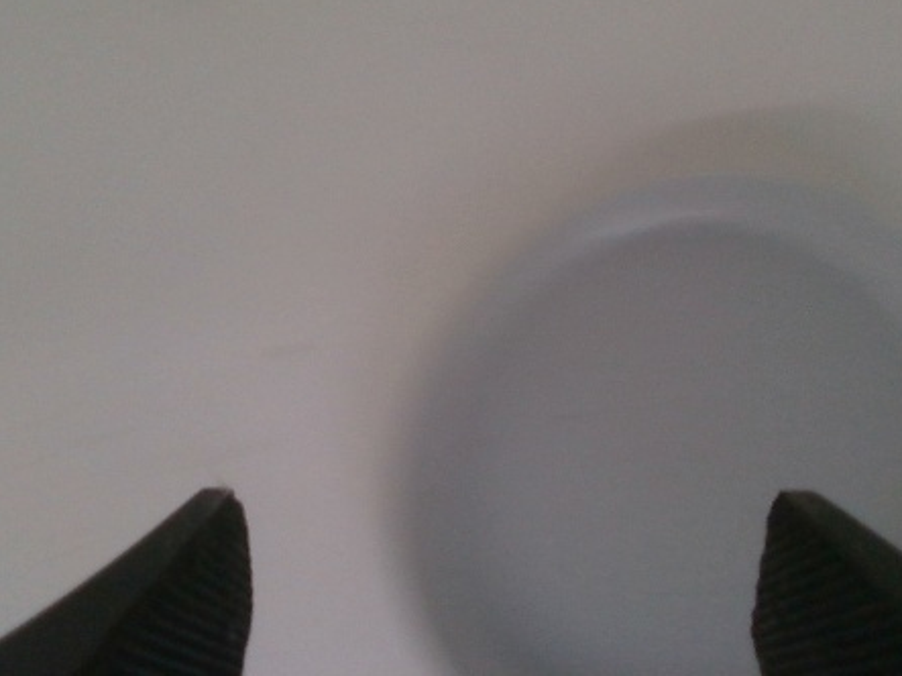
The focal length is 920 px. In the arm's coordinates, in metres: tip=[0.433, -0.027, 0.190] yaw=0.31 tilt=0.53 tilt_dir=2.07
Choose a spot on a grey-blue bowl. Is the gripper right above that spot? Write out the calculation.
Grey-blue bowl: pixel (697, 412)
Going straight down, the gripper lands at: (535, 496)
Gap right in the picture ≈ 0.052 m
Gap up in the picture ≈ 0.027 m
Picture right, in the arm's axes = (cos(yaw), sin(yaw)) = (cos(0.31), sin(0.31)) = (0.952, 0.305)
Picture up, in the arm's axes = (-sin(yaw), cos(yaw)) = (-0.305, 0.952)
Move = gap right × picture right + gap up × picture up = 0.052 × (0.952, 0.305) + 0.027 × (-0.305, 0.952) = (0.041, 0.042) m
New position = tip + move = (0.433, -0.027) + (0.041, 0.042) = (0.474, 0.015) m
Length of the move = √(0.041² + 0.042²) = 0.059 m
Lined up (within 0.02 m)? 0.059 ≥ 0.02, so no
